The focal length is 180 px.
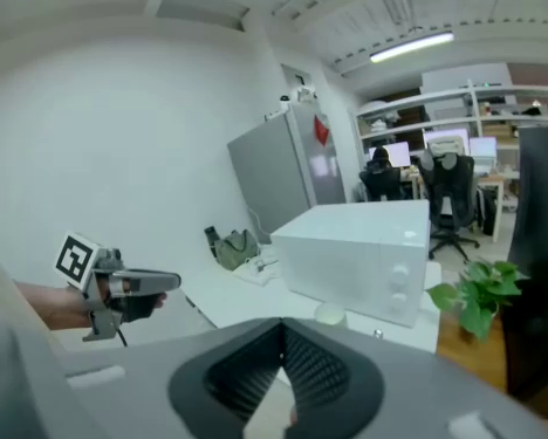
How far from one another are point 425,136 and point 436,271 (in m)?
2.25

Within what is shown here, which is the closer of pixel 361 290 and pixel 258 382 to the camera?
pixel 258 382

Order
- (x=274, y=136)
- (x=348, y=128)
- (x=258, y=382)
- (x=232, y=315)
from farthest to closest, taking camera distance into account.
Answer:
(x=348, y=128), (x=274, y=136), (x=232, y=315), (x=258, y=382)

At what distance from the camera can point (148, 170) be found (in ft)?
2.83

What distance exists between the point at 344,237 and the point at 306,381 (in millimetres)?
366

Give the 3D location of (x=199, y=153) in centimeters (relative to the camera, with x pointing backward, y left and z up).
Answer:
(-105.9, 47.1, 42.1)

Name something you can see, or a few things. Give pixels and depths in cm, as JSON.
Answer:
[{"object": "cup", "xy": [328, 315], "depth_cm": 38.6}]

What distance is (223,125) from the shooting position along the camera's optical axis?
45.54 inches

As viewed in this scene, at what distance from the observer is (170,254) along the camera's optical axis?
3.069 feet

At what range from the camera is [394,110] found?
99.58 inches

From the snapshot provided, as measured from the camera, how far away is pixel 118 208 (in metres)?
0.76

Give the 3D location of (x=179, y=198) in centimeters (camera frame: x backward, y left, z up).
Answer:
(-98.2, 55.7, 13.1)

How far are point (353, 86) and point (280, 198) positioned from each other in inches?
133.88

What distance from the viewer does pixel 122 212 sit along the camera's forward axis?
0.78 m

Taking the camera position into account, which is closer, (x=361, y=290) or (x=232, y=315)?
(x=361, y=290)

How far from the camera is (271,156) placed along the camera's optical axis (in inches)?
37.83

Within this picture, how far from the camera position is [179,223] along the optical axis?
0.98m

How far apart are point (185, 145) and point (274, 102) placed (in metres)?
0.87
